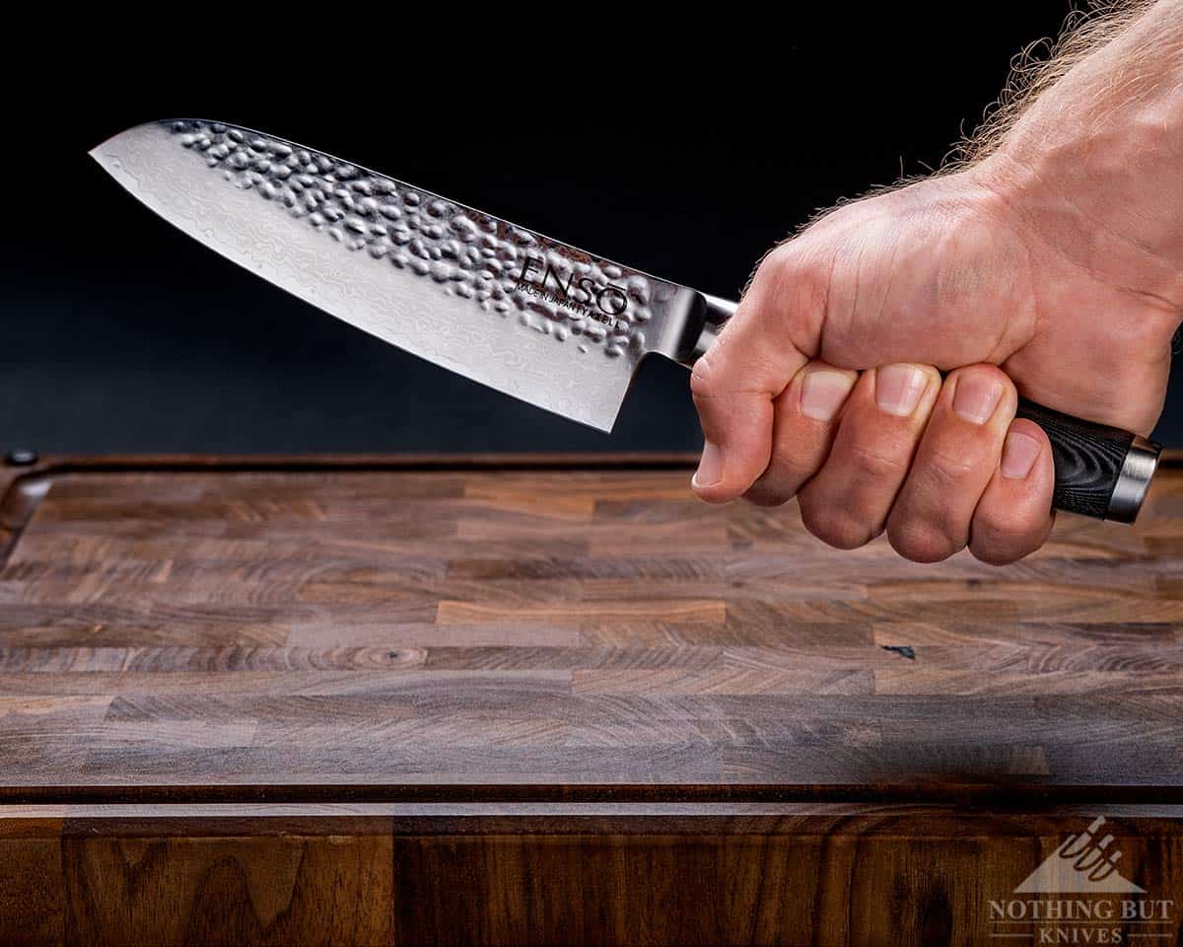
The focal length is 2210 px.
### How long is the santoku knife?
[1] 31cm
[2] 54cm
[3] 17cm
1

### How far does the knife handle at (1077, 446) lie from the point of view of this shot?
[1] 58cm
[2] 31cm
1

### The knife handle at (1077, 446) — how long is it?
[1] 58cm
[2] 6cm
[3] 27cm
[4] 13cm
4

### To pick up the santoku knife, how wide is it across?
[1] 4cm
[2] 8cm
1

